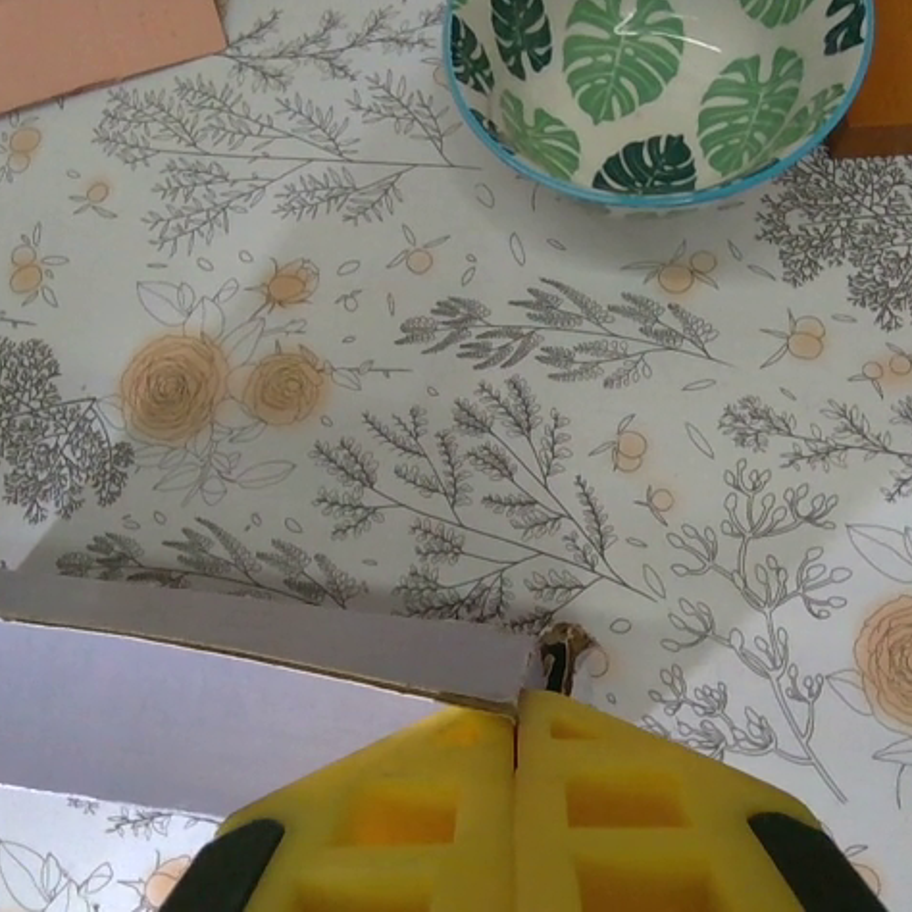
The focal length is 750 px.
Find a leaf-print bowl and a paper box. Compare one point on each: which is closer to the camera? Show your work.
Leaf-print bowl: at (633, 99), depth ~ 26.2 cm
Paper box: at (193, 701), depth ~ 9.8 cm
Depths: 9.8 < 26.2
Closer to the camera: paper box
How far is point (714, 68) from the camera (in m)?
0.258
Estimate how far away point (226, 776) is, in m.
0.099
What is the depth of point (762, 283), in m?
0.253
